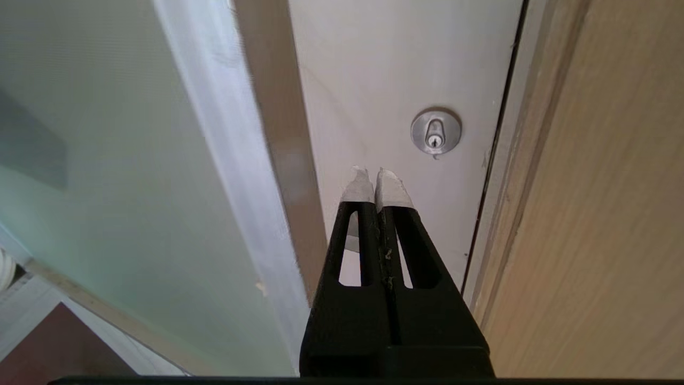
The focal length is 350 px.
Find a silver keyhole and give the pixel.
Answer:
(436, 132)

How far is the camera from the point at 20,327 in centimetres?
54.7
